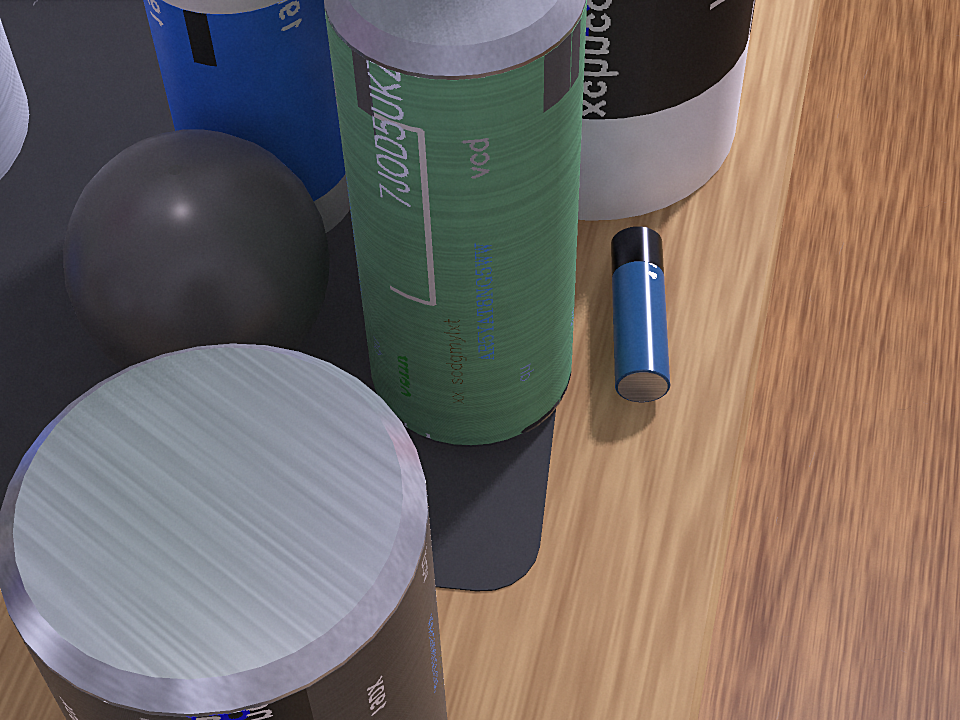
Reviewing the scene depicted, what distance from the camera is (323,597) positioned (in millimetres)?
254

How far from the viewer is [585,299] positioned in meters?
0.43

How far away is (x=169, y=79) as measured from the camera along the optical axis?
1.334 ft

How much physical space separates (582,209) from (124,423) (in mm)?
201

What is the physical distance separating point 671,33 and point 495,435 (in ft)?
0.37

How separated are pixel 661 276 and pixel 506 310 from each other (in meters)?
0.08

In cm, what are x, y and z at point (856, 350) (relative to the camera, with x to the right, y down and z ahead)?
(33.7, -0.9, 140.0)

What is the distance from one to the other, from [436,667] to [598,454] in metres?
0.11

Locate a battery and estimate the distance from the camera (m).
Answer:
[639,315], 0.411 m

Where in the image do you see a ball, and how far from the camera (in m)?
(194, 249), 0.366 m

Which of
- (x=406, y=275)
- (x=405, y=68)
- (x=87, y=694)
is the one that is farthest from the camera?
(x=406, y=275)

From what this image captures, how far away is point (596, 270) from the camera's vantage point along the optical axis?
1.441 ft

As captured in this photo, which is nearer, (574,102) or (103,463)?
(103,463)

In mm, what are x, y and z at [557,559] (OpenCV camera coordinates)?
(19, 49, 383)

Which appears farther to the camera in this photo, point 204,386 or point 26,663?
point 26,663

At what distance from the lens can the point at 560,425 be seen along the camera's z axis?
1.336 feet

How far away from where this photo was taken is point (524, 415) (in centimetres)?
39.4

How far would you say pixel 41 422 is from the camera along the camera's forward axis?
41.1 cm

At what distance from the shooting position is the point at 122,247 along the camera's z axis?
36.8cm
